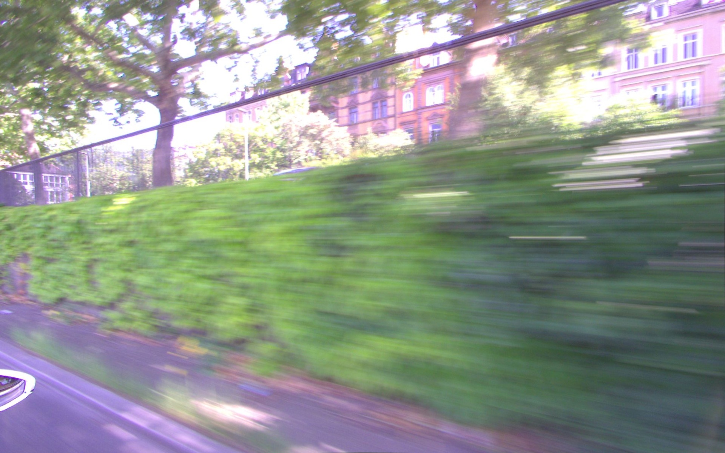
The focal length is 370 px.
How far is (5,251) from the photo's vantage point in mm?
7830

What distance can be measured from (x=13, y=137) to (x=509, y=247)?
102 ft

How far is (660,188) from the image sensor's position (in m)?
1.91

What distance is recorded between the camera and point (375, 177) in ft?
9.98

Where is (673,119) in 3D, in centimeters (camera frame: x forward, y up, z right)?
(201, 60, 169)

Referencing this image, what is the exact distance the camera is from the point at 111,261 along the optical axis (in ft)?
17.6

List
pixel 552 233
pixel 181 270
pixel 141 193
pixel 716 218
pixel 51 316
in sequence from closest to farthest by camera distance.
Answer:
pixel 716 218 → pixel 552 233 → pixel 181 270 → pixel 141 193 → pixel 51 316

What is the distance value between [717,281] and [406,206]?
174 cm

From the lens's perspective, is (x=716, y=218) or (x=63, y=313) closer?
(x=716, y=218)

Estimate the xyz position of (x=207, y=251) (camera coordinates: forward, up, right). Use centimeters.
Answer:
(412, -20, -172)

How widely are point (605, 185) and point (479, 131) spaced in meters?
0.93

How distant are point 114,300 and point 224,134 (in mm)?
3141

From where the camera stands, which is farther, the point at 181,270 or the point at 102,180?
the point at 102,180

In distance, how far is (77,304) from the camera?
19.7 feet

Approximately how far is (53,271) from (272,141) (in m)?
5.37

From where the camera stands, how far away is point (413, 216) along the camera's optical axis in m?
2.77

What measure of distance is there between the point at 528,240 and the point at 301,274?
1.94 metres

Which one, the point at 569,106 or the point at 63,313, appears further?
the point at 63,313

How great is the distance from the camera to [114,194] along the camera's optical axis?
5.35 meters

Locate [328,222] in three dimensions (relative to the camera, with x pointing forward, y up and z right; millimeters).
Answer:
(3282, 91, -304)

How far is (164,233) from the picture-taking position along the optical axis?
4716 mm

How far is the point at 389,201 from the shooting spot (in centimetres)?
295

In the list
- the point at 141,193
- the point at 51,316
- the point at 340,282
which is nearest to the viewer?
the point at 340,282
